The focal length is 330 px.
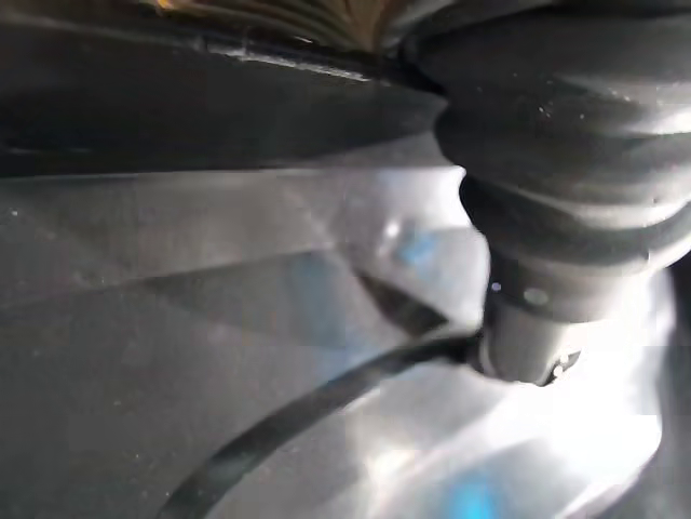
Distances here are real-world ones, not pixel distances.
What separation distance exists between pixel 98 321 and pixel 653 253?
0.147m

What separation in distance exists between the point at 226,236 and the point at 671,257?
0.407 ft

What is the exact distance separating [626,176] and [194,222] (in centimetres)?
11.7

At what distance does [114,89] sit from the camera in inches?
2.42

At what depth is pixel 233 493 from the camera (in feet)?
0.424

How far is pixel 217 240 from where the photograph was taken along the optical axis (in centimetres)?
11.7

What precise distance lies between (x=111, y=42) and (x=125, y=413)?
0.107 m

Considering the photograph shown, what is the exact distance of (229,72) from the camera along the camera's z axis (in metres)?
0.061

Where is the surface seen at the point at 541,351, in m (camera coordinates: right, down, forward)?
(0.056, 0.025, 0.099)

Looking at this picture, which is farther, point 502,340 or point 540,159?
point 502,340

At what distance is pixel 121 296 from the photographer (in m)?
0.106

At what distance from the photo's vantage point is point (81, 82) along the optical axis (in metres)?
0.058

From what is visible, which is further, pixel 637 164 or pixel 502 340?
pixel 502 340

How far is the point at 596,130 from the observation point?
0.178 feet

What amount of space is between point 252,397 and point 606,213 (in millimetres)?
122

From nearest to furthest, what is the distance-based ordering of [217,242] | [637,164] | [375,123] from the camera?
1. [637,164]
2. [375,123]
3. [217,242]

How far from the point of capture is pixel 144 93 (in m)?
0.064

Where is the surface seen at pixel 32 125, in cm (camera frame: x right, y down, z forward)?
(-7.0, -3.1, 7.0)

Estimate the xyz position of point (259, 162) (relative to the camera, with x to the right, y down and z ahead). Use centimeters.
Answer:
(-3.2, -3.5, 10.9)

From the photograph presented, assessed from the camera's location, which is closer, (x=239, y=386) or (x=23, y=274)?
(x=23, y=274)

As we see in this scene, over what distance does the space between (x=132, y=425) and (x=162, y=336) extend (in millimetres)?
30

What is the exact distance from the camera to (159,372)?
0.364ft

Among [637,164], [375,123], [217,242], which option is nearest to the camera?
[637,164]
